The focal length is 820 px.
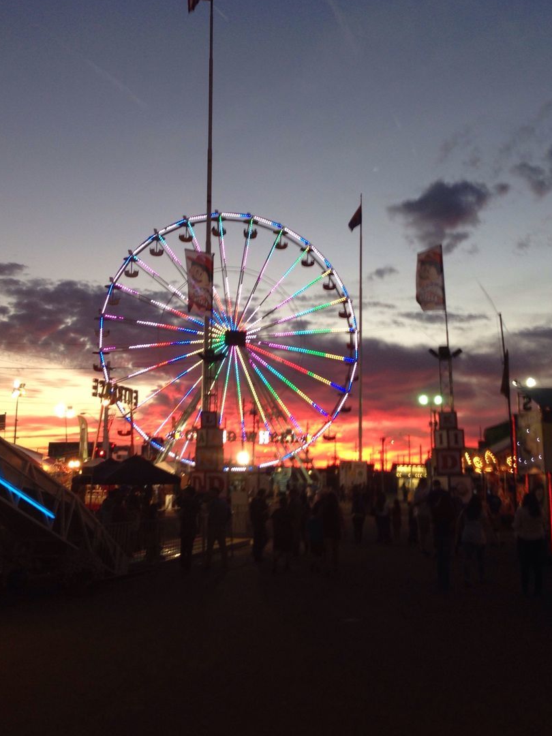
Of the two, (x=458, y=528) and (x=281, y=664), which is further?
(x=458, y=528)

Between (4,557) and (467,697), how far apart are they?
28.7 ft

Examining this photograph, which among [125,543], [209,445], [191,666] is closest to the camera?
[191,666]

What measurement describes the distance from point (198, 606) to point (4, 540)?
408cm

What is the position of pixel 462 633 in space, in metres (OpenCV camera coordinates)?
(2.02, 2.88, 8.90)

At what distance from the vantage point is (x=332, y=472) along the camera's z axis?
61.2m

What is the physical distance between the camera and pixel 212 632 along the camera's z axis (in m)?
8.97

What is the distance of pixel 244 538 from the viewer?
2747 centimetres

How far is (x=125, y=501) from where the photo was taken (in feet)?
67.7

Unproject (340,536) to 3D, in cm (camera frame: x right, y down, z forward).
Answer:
(123, 322, 1566)

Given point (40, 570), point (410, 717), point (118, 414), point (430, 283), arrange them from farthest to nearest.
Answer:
1. point (118, 414)
2. point (430, 283)
3. point (40, 570)
4. point (410, 717)

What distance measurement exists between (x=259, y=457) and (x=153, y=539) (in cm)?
2286

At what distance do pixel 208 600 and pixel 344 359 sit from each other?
2604cm

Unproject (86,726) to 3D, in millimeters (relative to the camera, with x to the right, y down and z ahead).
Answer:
(-1241, 2355, 5455)

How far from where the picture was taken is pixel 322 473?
2422 inches

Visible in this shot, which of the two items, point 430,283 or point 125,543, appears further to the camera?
point 430,283

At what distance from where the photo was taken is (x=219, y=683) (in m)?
6.56

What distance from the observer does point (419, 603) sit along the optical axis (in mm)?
11304

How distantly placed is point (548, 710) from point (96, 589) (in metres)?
9.22

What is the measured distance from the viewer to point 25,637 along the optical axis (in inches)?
350

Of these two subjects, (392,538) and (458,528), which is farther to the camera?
(392,538)

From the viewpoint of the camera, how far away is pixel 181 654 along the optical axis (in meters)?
7.80

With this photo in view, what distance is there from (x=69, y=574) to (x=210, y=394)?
14.6m
